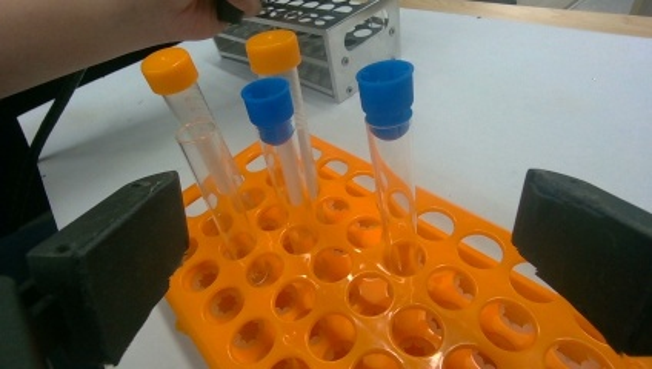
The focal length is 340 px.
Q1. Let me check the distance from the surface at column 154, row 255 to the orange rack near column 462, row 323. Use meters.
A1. 0.106

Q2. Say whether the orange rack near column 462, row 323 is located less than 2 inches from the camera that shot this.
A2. No

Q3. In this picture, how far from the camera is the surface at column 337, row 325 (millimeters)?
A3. 136

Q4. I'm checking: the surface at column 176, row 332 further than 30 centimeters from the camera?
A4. No

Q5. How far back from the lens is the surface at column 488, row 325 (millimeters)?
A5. 124

